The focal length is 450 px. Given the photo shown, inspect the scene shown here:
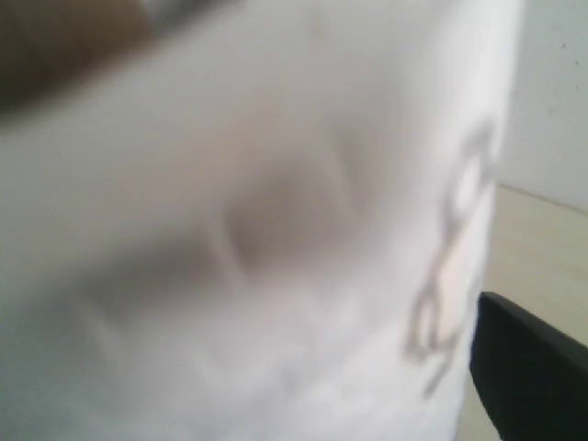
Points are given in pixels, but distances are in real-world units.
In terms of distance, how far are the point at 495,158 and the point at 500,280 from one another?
3.96 inches

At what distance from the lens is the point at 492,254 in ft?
1.10

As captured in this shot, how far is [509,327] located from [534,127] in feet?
0.89

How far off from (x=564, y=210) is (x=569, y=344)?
30.1 centimetres

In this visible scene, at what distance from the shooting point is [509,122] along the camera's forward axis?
13.30 inches

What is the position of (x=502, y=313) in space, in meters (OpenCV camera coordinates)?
(0.048, 0.026, 0.105)

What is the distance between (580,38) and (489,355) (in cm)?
24.1

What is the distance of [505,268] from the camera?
326mm

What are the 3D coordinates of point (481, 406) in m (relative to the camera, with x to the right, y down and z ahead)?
(0.110, 0.119, 0.265)

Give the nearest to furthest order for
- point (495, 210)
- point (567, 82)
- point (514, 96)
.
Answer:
point (567, 82), point (514, 96), point (495, 210)

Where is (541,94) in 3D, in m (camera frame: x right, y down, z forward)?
(0.168, -0.072, 0.308)

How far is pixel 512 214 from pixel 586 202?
0.05 meters

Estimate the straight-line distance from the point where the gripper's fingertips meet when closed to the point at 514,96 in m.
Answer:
0.28

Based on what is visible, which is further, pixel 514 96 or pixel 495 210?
pixel 495 210

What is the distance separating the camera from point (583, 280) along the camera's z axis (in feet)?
1.00

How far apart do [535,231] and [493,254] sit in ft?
0.12

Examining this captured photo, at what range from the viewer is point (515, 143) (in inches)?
13.64

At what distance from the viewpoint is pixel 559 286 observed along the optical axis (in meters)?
0.31

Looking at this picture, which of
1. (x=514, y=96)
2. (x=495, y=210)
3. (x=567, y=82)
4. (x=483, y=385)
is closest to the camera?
(x=483, y=385)

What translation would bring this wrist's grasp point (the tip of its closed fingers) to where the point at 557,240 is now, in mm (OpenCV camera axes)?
(194, -4, 213)

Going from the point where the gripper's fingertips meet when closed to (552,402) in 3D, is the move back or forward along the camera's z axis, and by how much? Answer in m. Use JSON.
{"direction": "back", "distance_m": 0.033}

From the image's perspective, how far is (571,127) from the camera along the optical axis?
0.31 m

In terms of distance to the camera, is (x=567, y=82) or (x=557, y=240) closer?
(x=567, y=82)

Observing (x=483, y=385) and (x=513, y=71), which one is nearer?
(x=483, y=385)

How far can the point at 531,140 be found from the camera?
33.6 centimetres

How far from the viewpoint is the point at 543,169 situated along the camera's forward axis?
0.35 m
